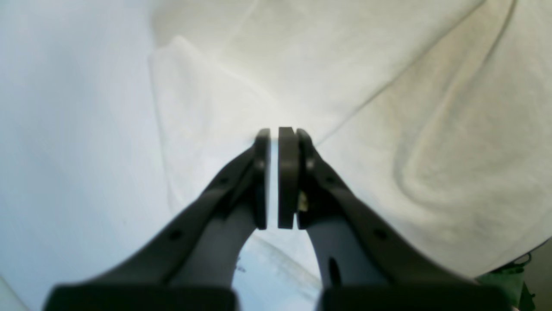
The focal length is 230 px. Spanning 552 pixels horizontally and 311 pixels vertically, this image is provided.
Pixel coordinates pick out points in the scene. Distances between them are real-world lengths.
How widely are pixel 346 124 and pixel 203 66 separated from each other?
0.315 feet

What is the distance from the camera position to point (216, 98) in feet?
0.506

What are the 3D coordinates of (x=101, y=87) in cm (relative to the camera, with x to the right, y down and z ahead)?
(-13.5, -5.3, 17.5)

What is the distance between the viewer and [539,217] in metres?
0.145

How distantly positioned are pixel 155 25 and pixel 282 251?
7.15 inches

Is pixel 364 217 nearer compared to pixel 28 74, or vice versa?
pixel 364 217

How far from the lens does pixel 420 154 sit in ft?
0.449

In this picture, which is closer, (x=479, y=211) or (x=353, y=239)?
(x=353, y=239)

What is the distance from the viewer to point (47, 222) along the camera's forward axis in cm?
26.5

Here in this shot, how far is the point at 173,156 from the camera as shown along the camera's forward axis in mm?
181

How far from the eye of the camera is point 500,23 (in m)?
0.107

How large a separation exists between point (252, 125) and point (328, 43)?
67 millimetres

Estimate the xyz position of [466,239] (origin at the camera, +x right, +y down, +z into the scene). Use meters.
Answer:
(0.125, 0.055, 0.156)

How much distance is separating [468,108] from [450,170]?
0.037 m

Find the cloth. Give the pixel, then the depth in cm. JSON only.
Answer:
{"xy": [388, 86], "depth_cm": 12.7}

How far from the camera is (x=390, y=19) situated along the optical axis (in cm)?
11.6

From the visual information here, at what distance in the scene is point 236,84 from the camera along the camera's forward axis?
0.483 ft

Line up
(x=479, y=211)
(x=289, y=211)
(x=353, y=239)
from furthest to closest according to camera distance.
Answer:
1. (x=479, y=211)
2. (x=289, y=211)
3. (x=353, y=239)
